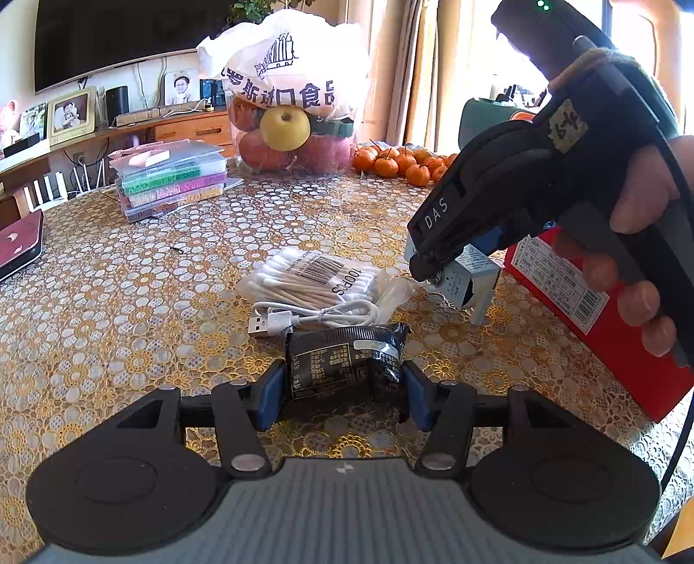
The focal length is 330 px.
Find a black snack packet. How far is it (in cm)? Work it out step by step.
Position in the image: (343, 365)
Edges: (287, 368), (399, 367)
Size in the image = √((399 - 287)² + (368 - 367)²) = 112 px
Actual size ≈ 4.7 cm
Distance = focal length × actual size / size in the image = 330 × 4.7 / 112 = 13.8 cm
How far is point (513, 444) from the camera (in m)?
0.060
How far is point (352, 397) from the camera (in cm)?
14.4
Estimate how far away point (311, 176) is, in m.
0.439
